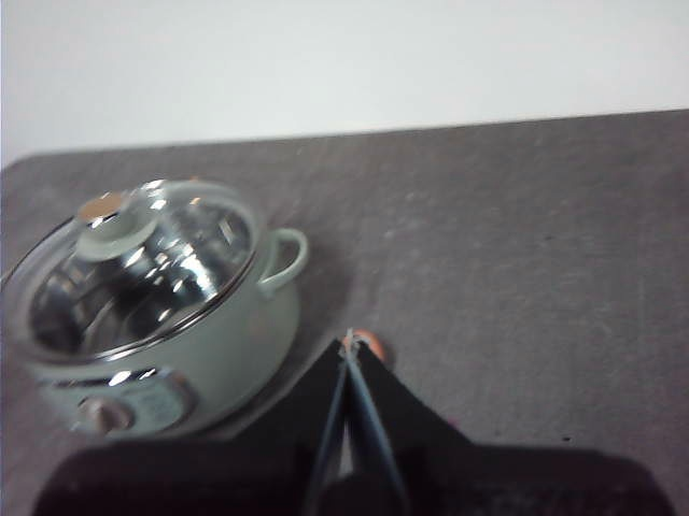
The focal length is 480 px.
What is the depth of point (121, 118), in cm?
88.8
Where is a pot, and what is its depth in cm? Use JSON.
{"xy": [154, 309], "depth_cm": 51.9}
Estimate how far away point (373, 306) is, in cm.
51.7
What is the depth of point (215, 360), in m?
0.38
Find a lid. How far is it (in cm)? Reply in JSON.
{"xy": [146, 257], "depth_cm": 49.7}
